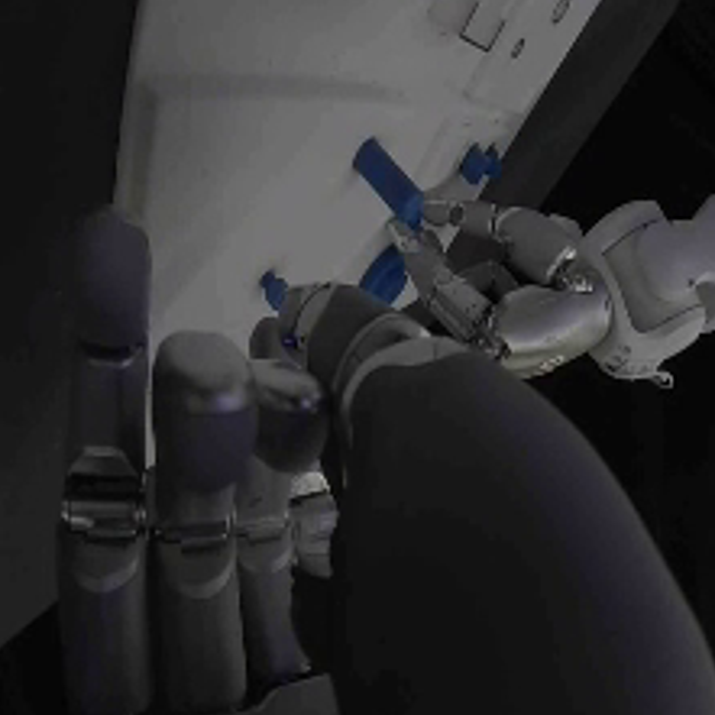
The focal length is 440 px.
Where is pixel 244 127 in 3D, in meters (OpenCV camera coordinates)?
(-0.040, -0.065, 0.144)

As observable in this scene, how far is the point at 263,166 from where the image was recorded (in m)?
0.17

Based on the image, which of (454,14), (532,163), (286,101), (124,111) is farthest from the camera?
(532,163)

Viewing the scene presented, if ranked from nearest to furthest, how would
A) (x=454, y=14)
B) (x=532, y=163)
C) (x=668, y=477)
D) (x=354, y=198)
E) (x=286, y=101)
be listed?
(x=286, y=101) → (x=454, y=14) → (x=354, y=198) → (x=532, y=163) → (x=668, y=477)

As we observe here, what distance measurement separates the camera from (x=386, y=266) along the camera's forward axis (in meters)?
0.34

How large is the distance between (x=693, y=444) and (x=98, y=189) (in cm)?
100.7

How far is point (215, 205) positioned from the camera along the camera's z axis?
157 millimetres

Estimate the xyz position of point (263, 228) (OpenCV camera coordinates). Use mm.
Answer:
(-42, -46, 190)

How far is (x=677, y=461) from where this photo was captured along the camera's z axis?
745 millimetres

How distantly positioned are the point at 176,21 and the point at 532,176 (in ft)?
1.87

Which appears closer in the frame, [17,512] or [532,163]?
[17,512]

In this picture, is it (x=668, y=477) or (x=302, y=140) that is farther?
(x=668, y=477)

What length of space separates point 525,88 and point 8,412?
389 mm

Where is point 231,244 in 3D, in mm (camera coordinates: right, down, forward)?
(-53, -39, 179)

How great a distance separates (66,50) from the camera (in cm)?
9.4

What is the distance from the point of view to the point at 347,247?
0.27 metres

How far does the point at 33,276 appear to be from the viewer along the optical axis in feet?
0.42

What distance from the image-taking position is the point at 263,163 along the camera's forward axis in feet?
0.54

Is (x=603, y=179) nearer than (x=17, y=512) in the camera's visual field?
No

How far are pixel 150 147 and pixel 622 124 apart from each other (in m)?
1.18

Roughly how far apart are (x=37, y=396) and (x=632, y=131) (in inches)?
48.63

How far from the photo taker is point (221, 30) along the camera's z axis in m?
0.12
